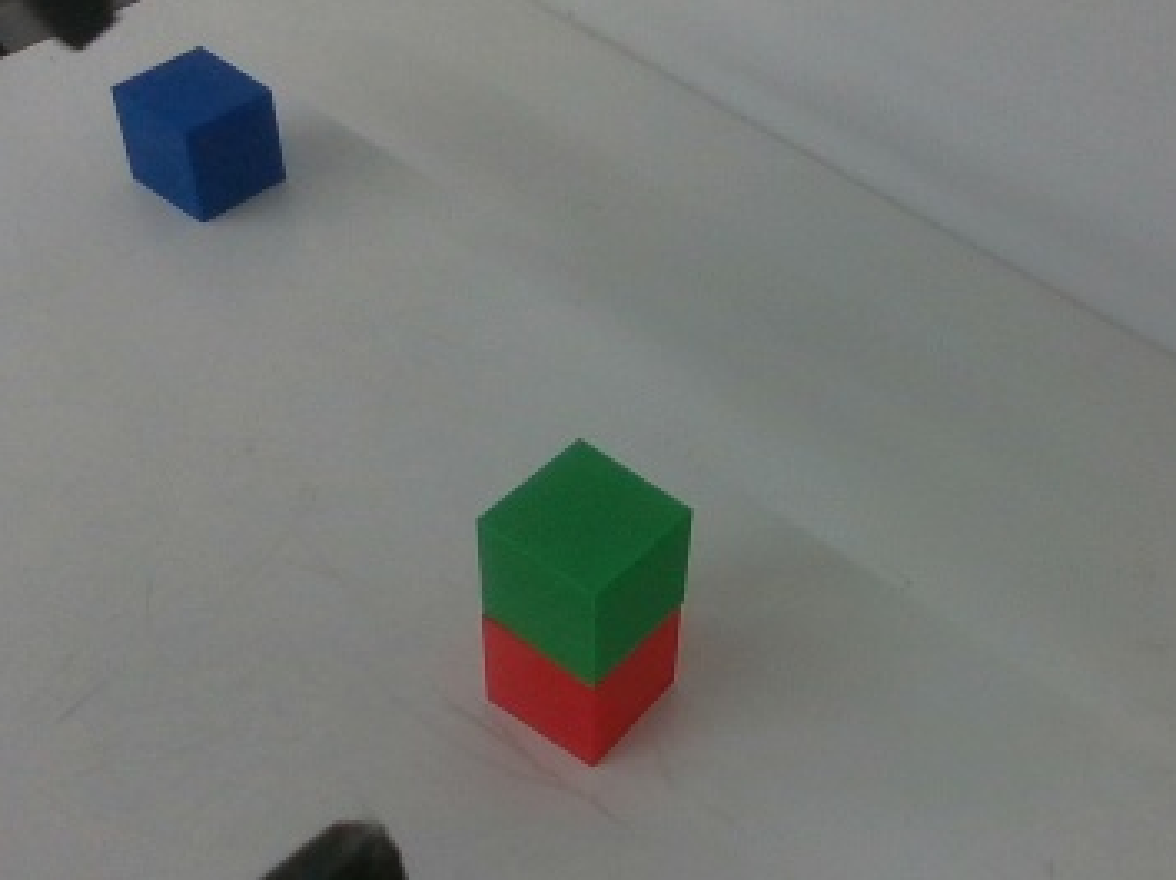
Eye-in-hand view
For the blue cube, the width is 7.5 cm.
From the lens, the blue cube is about 66.4 cm away.
